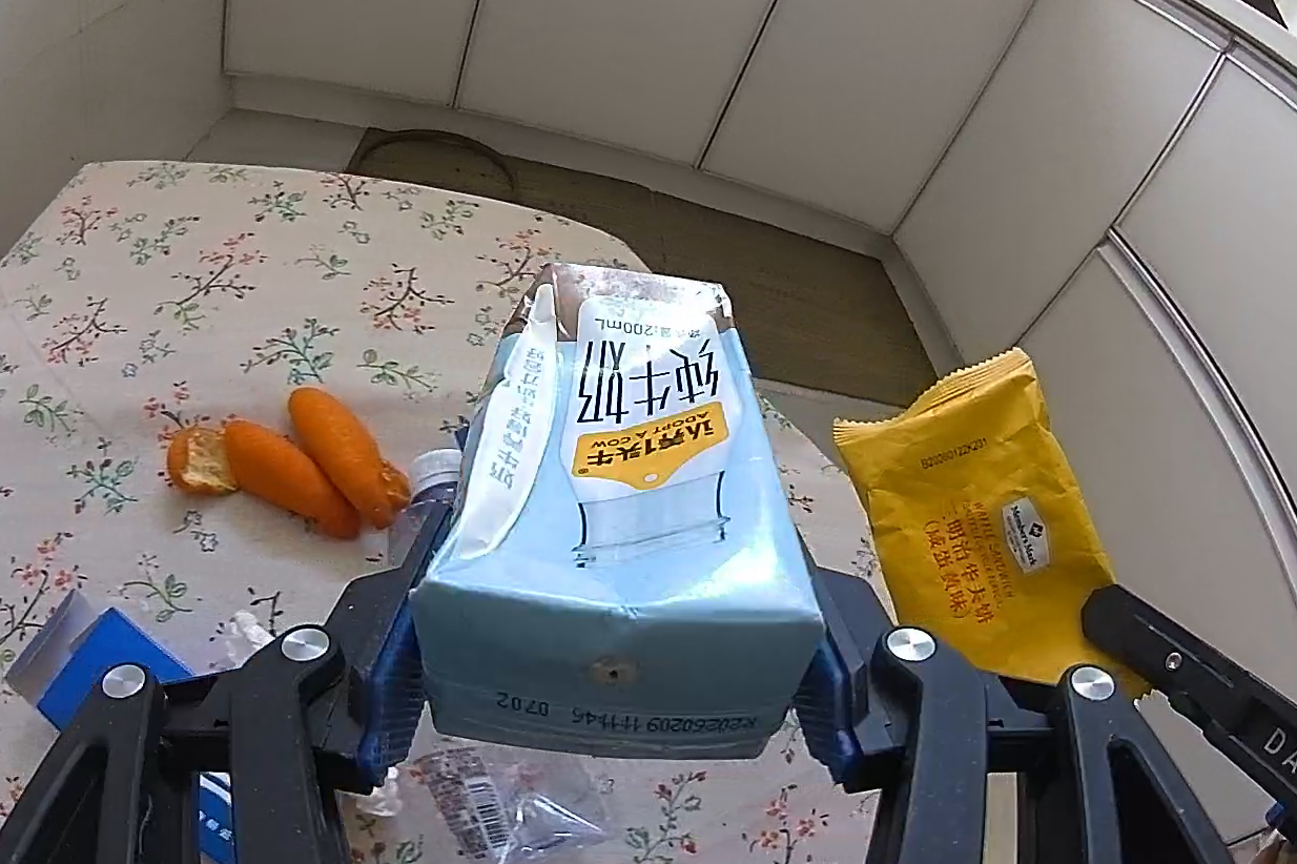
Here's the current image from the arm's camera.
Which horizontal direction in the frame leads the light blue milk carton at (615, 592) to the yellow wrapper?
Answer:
right
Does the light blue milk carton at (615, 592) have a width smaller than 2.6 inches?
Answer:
yes
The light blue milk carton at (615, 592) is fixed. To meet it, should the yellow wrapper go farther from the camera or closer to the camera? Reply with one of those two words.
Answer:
closer
